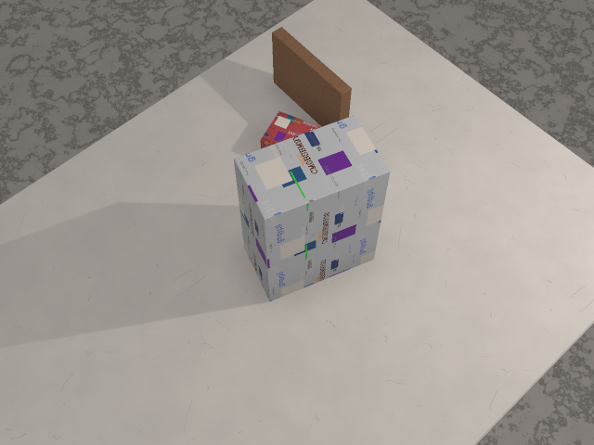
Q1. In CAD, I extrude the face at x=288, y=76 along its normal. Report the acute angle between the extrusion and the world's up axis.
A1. 90 deg.

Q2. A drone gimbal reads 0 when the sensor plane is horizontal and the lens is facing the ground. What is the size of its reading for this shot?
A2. 31 deg.

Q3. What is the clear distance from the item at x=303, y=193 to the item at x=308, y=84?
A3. 0.107m.

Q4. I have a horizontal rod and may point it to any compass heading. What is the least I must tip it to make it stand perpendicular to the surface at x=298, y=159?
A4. 90 deg.

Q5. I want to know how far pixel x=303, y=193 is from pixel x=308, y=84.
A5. 0.289m.

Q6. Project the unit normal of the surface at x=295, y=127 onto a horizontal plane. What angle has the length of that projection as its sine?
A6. 0 deg.

